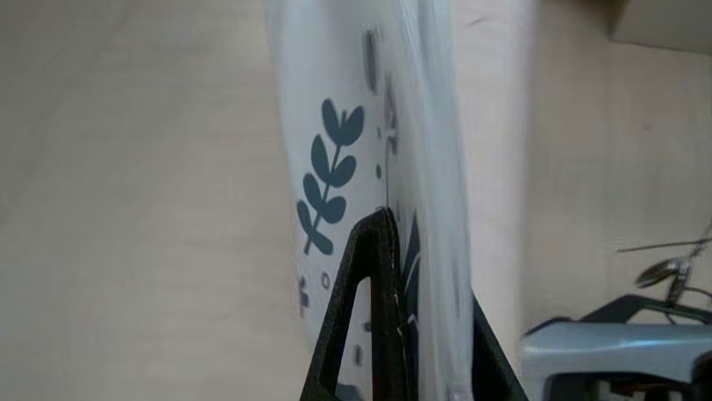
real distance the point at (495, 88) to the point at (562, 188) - 102.9 cm.
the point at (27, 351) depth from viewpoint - 23.2 cm.
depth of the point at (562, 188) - 128.6 cm.
